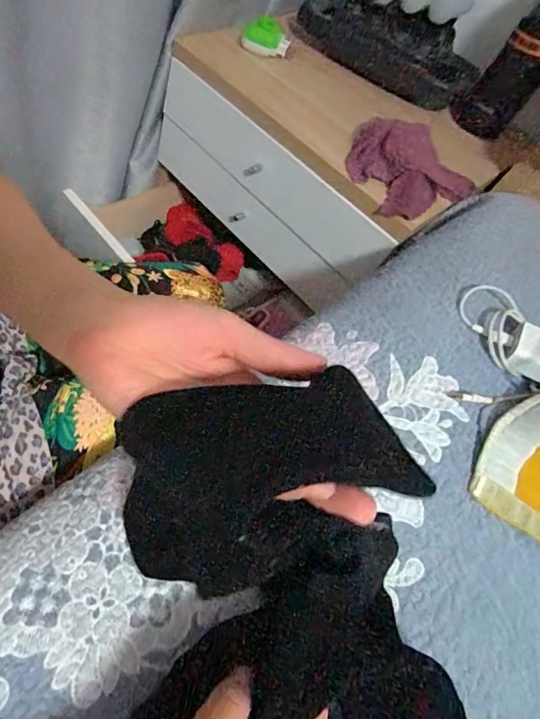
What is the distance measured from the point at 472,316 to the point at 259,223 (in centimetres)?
33.9

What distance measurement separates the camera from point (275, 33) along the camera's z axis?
591 millimetres

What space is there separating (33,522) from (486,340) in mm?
413

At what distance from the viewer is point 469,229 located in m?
0.529

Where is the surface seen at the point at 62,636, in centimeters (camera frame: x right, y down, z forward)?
(-13.0, 16.7, 25.7)

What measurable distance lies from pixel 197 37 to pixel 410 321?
46.3 cm

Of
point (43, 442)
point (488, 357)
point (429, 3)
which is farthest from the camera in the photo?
point (429, 3)

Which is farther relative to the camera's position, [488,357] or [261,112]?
[261,112]

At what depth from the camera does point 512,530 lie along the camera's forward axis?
39.1cm

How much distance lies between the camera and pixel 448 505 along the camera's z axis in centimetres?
38.5

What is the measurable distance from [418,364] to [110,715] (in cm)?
34.2

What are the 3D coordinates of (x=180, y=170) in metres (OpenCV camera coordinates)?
(-0.161, -0.316, 0.722)

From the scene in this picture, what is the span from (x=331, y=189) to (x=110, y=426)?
0.392m

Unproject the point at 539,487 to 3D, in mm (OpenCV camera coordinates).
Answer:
(188, 94, 405)

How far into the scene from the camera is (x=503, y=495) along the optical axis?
0.398m

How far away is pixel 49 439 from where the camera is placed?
36.2 centimetres

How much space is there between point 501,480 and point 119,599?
0.297 m

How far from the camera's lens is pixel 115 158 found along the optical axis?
0.701 metres

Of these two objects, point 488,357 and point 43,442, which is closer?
point 43,442

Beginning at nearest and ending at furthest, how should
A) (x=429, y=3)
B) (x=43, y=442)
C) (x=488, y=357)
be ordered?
(x=43, y=442) < (x=488, y=357) < (x=429, y=3)

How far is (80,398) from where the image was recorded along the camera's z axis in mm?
380

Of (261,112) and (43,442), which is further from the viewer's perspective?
(261,112)

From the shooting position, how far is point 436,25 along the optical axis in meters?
0.565
